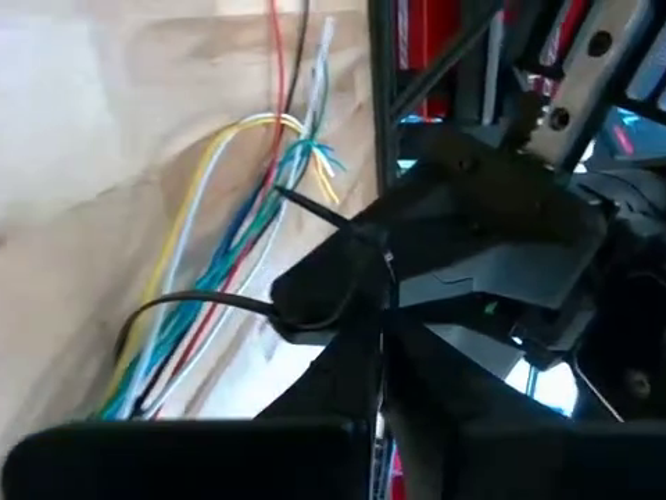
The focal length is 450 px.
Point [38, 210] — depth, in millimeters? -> 110 millimeters
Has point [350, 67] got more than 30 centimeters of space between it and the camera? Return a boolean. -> true
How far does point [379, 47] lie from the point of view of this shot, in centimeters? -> 51.8 centimeters
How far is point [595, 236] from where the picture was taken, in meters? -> 0.114 meters
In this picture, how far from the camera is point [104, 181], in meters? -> 0.130 meters
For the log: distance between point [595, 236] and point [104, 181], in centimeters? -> 13.6 centimeters
